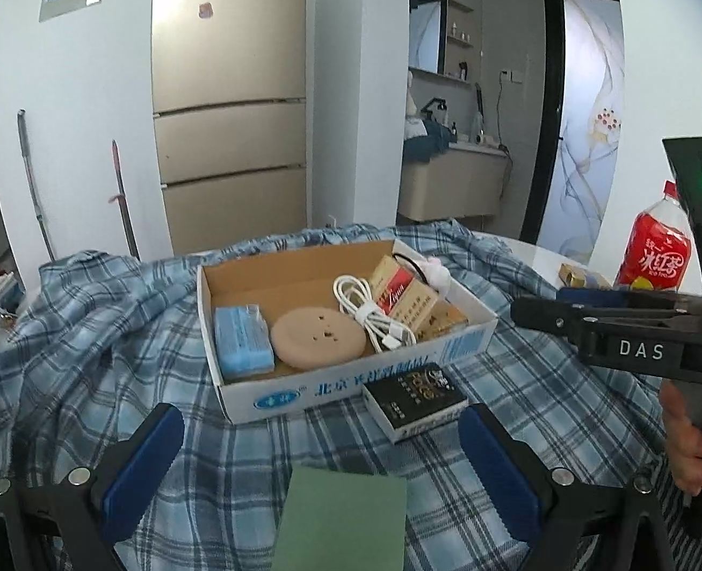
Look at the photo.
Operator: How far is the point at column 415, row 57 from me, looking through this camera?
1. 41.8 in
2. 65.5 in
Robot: 2. 65.5 in
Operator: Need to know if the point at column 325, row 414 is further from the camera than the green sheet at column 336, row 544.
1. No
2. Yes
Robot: 2. Yes
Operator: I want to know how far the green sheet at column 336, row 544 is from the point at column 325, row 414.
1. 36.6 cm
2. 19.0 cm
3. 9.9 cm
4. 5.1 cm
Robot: 3. 9.9 cm
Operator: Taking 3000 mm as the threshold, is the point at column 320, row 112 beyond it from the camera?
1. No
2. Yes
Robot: 1. No
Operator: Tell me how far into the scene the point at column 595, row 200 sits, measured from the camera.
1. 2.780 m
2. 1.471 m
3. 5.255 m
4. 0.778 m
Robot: 2. 1.471 m
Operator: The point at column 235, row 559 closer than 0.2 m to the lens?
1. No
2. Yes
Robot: 2. Yes
